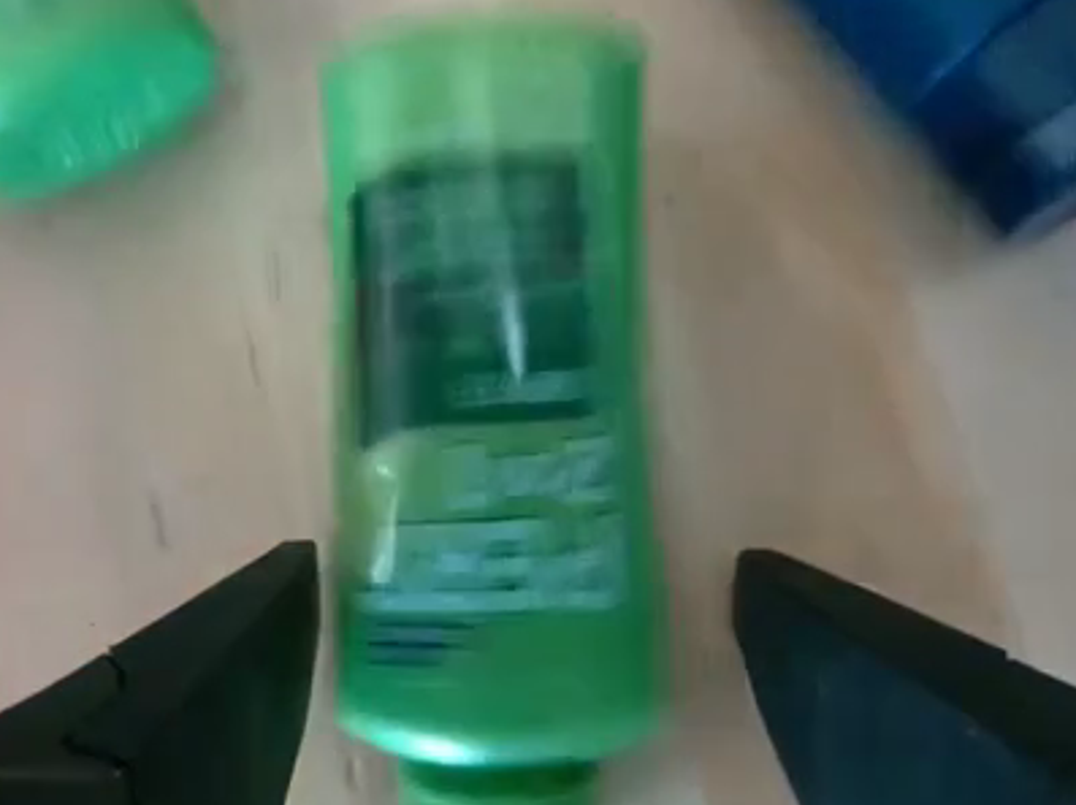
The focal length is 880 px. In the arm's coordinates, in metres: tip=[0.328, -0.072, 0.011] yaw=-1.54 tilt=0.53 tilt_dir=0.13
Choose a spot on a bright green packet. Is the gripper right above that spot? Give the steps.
Bright green packet: at (483, 421)
Where the gripper would land: (530, 582)
Gap right in the image ~ -0.005 m
Gap up in the image ~ 0.015 m
Image right, in the arm's axes = (cos(yaw), sin(yaw)) = (cos(-1.54), sin(-1.54)) = (0.031, -1.000)
Image up, in the arm's axes = (-sin(yaw), cos(yaw)) = (1.000, 0.031)
Move = gap right * image right + gap up * image up = -0.005 * (0.031, -1.000) + 0.015 * (1.000, 0.031) = (0.015, 0.005) m
New position = tip + move = (0.328, -0.072) + (0.015, 0.005) = (0.343, -0.067) m
Length of the move = sqrt(0.015**2 + 0.005**2) = 0.016 m
Lined up (within 0.02 m)? 0.016 < 0.02, so yes
